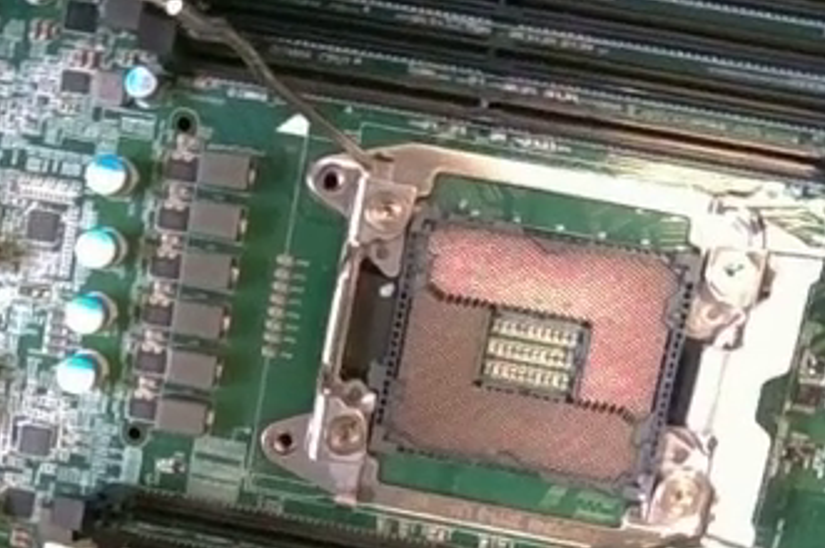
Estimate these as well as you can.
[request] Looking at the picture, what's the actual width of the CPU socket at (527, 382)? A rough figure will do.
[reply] around 0.09 metres
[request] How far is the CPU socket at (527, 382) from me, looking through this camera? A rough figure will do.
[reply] around 0.21 metres
